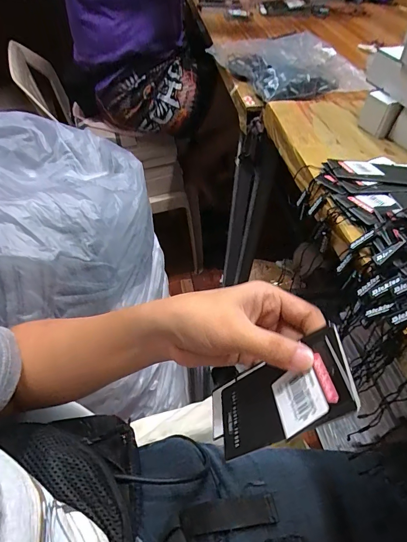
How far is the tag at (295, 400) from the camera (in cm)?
22.1
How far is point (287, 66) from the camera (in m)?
0.574
